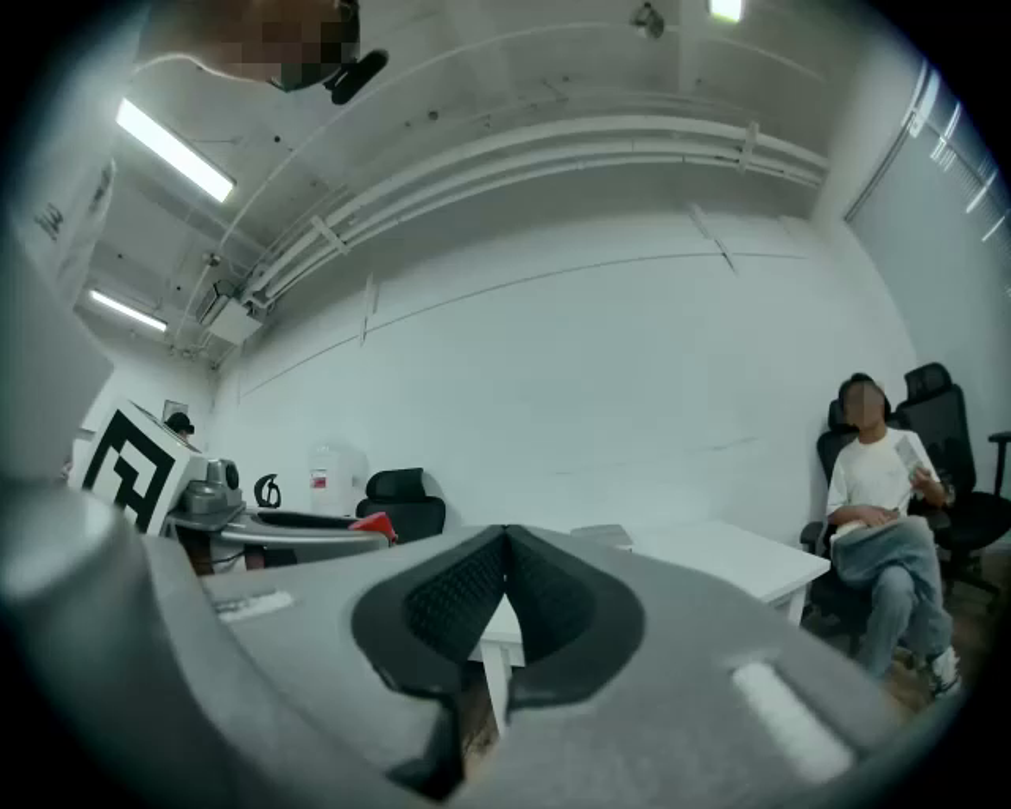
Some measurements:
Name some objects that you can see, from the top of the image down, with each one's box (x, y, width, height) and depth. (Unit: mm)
- white plastic container: [308, 442, 55, 75]; 1070 mm
- black office chair: [355, 468, 90, 76]; 1058 mm
- red object: [349, 512, 48, 32]; 141 mm

